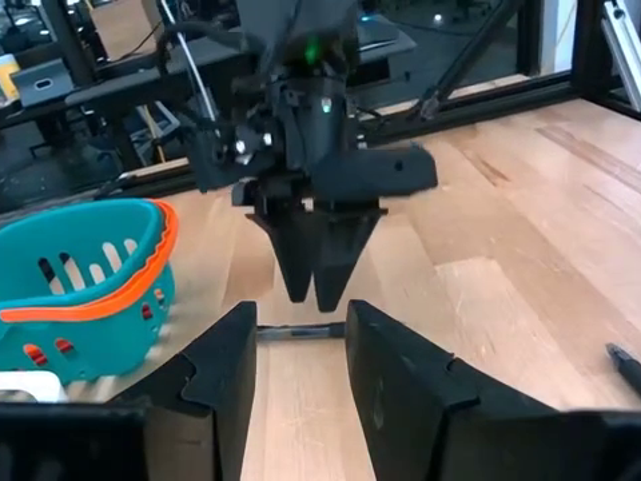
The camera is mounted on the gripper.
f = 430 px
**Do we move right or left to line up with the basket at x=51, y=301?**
Looks like left.

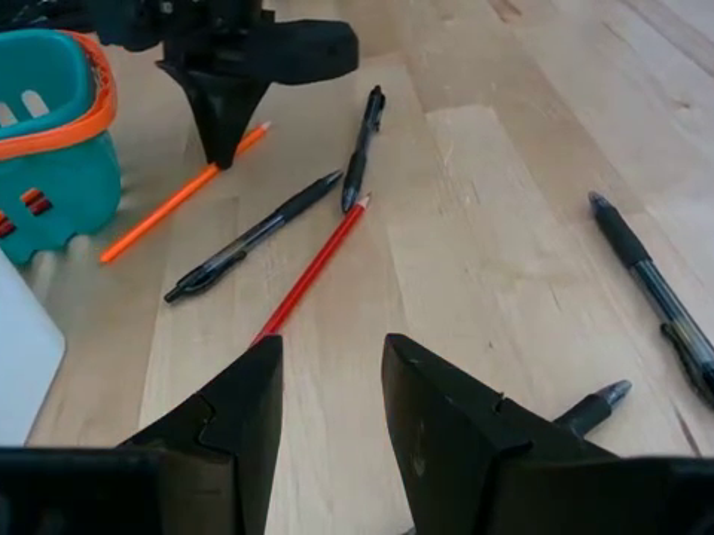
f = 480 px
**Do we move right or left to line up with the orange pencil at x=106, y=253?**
Looks like left.

